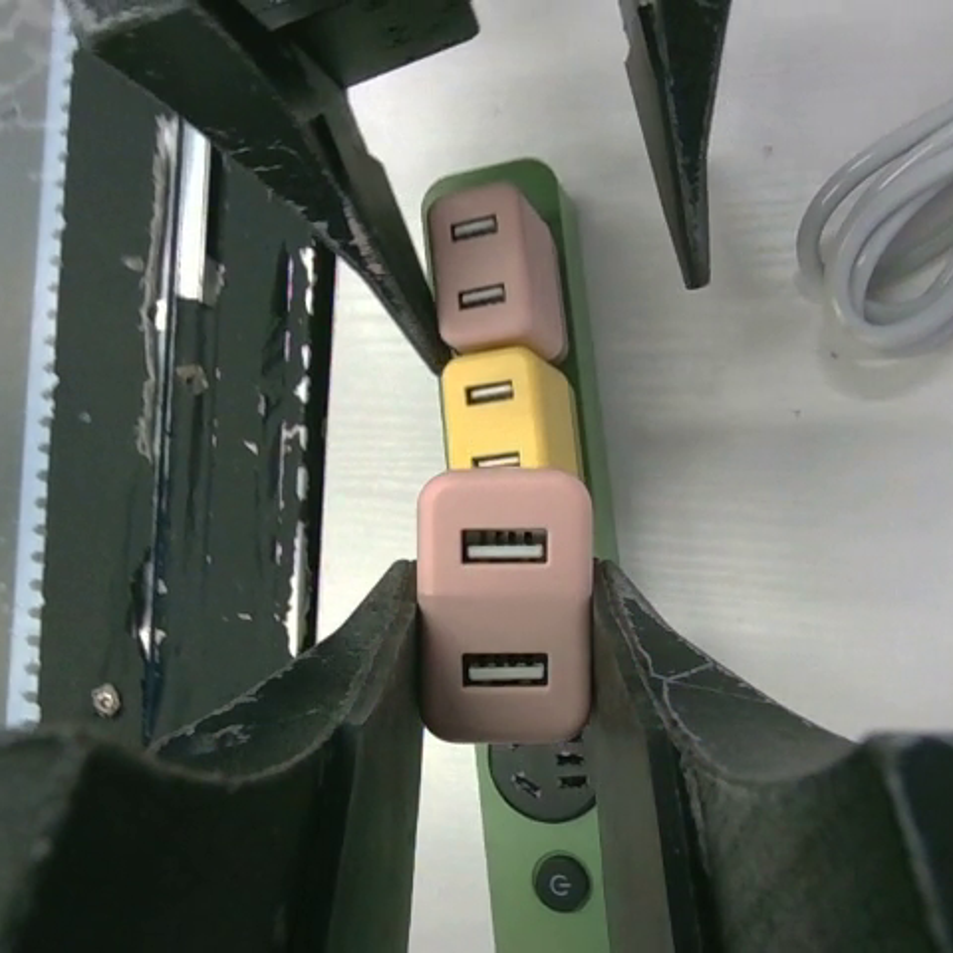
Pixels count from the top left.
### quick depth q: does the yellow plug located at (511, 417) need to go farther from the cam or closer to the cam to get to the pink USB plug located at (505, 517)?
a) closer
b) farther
a

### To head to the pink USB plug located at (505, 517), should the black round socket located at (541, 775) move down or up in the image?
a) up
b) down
a

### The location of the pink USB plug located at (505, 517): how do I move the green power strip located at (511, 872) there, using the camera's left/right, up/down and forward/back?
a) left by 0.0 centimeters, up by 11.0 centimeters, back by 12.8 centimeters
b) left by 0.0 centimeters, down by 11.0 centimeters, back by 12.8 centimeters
a

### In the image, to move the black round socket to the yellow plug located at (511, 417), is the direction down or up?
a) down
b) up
b

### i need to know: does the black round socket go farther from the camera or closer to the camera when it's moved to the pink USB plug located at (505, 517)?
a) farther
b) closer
b

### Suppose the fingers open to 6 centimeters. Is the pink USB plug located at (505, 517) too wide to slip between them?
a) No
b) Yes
a

